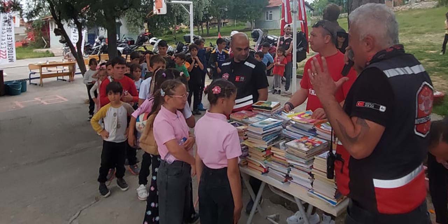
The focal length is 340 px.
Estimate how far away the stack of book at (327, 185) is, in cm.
214.1
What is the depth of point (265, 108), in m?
2.91
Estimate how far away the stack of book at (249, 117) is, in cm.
280.1
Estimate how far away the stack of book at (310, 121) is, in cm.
250.6
